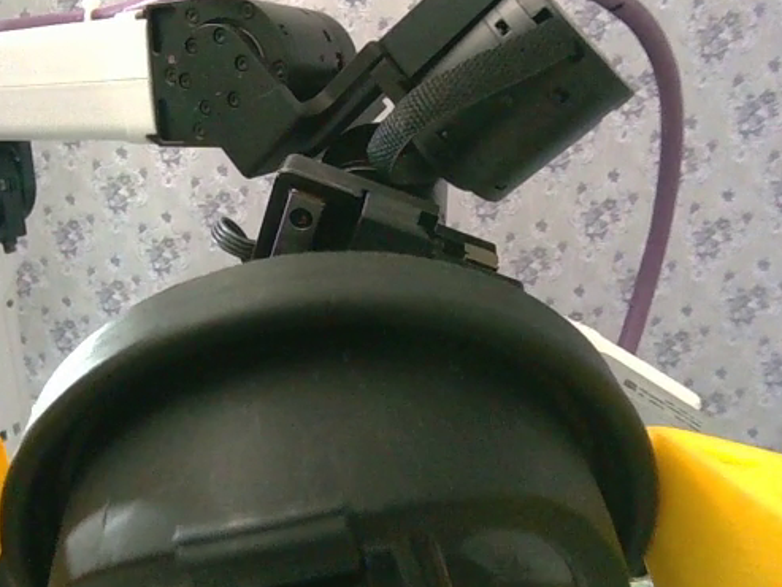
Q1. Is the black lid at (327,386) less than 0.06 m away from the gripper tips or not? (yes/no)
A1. yes

